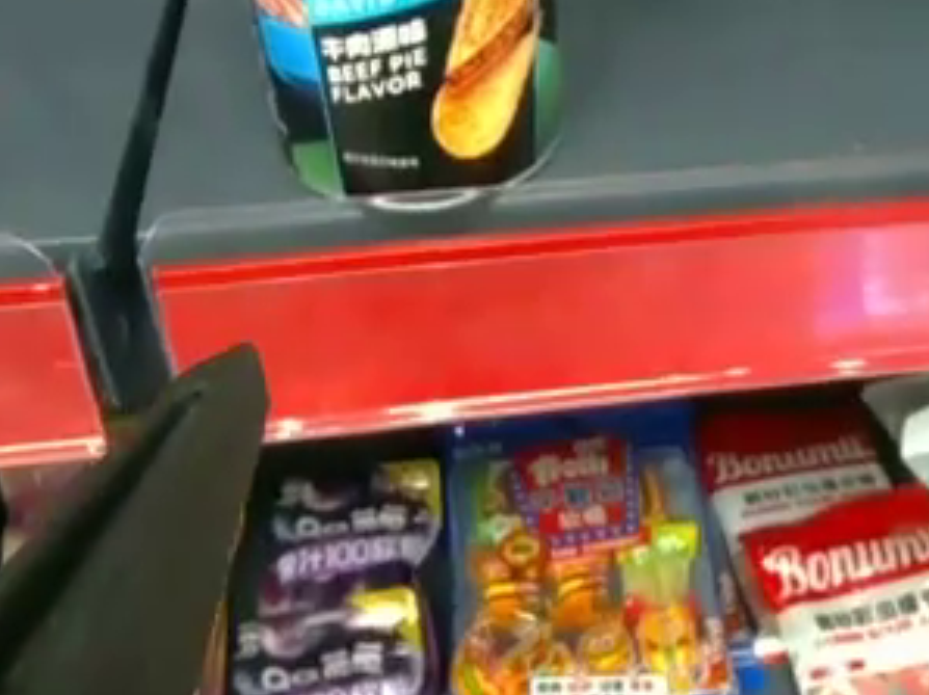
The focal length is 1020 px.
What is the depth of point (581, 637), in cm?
56.0
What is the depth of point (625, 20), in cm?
26.9
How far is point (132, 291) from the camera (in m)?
0.217
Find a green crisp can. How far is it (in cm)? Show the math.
Position in the image: (397, 10)
Edge pixels: (255, 34), (554, 21)
Size in pixels = √((554 - 255)² + (34 - 21)²) = 299 px
Actual size ≈ 5.8 cm
Distance from the camera = focal length · actual size / size in pixels = 1020 · 5.8 / 299 = 19.8 cm
